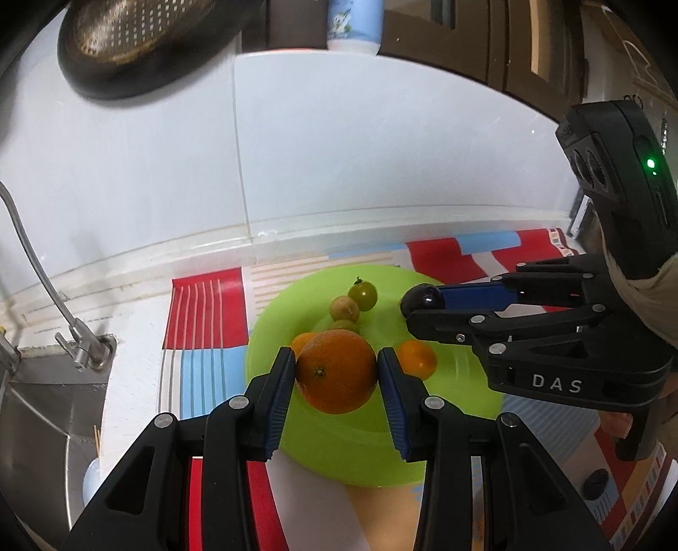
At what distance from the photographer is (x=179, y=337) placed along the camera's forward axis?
211 mm

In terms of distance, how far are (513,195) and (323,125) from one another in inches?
13.48

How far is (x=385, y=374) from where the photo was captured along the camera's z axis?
10.2 centimetres

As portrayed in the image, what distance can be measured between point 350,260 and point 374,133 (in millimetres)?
146

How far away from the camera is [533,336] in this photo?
0.082 meters

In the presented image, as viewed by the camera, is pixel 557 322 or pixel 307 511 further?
pixel 307 511

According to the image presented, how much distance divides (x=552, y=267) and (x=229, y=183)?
284mm

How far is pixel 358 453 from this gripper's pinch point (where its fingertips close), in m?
0.076

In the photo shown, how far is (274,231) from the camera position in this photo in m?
0.285

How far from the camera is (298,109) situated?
20.4 centimetres

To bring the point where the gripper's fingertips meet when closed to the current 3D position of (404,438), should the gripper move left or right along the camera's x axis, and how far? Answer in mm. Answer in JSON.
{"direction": "right", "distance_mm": 21}

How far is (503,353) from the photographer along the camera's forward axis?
0.080 metres

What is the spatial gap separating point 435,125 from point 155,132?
301mm

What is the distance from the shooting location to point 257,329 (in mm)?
212

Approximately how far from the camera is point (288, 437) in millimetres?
148

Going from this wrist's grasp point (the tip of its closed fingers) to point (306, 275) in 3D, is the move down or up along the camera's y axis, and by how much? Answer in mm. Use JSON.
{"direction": "up", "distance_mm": 48}

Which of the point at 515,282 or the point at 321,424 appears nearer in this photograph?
the point at 515,282

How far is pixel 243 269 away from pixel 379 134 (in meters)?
0.211

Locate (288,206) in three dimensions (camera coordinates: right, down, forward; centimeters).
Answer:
(-5.2, -8.9, 27.2)

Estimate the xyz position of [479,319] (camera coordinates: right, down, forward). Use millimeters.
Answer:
(68, 15, 109)

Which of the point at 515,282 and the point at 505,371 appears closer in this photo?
the point at 505,371

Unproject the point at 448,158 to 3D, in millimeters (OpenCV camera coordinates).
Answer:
(144, -165, 281)

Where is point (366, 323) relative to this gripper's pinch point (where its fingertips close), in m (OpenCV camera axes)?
(0.029, -0.002, 0.110)

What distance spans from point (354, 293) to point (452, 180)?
0.213 metres

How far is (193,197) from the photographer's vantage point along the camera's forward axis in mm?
229

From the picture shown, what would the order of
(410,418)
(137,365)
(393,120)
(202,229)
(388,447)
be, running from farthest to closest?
(202,229) > (393,120) > (137,365) > (388,447) > (410,418)

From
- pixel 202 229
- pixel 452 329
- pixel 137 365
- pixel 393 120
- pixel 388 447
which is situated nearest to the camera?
pixel 452 329
